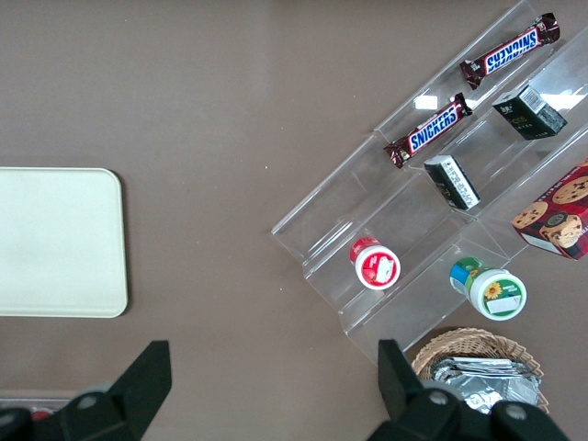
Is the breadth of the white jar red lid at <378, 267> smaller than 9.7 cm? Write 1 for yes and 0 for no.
1
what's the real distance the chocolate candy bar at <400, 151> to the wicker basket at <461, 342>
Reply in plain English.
Estimated: 34.4 cm.
